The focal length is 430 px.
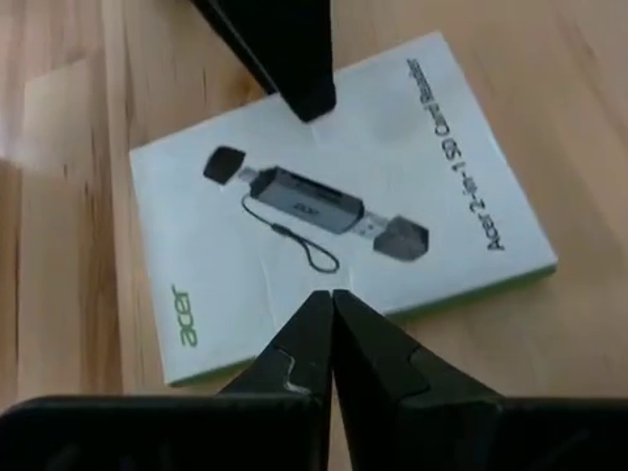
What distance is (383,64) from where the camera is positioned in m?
0.144

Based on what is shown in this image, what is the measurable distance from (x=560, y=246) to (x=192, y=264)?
0.366 feet

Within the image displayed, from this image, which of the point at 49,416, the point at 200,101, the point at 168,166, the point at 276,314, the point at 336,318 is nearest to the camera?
the point at 49,416

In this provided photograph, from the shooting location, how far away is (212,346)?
4.76 inches

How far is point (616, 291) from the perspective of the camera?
0.122 m

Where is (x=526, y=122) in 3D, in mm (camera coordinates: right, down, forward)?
(71, -38, 143)

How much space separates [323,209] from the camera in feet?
0.414

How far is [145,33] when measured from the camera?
195mm

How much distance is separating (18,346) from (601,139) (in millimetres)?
218

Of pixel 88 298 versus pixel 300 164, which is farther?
pixel 88 298

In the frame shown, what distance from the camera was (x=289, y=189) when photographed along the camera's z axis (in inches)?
5.12

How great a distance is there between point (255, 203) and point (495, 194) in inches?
2.79

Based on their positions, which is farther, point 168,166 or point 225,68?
point 225,68

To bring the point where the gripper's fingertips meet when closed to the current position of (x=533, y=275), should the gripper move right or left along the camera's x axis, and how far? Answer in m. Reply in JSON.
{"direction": "right", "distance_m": 0.056}

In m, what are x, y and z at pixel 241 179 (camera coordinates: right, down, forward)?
(-0.023, -0.018, 0.135)

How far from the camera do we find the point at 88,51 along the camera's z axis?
0.199 m

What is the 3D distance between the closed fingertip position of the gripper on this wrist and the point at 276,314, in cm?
2.0

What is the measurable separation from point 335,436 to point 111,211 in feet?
0.393

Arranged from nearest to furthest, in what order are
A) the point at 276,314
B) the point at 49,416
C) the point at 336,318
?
the point at 49,416
the point at 336,318
the point at 276,314

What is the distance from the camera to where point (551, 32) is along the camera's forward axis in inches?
5.95

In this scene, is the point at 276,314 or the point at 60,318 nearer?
the point at 276,314

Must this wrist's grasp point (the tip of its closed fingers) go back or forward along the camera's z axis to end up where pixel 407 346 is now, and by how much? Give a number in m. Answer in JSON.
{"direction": "back", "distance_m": 0.036}

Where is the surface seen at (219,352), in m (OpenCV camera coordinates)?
(-0.027, 0.034, 0.120)

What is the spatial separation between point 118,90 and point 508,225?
0.555 ft

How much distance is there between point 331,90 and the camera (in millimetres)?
130

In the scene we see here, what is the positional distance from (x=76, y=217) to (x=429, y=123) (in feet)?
0.463

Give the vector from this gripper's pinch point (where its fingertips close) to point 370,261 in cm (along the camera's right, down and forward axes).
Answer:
(0.9, -1.3, 1.0)
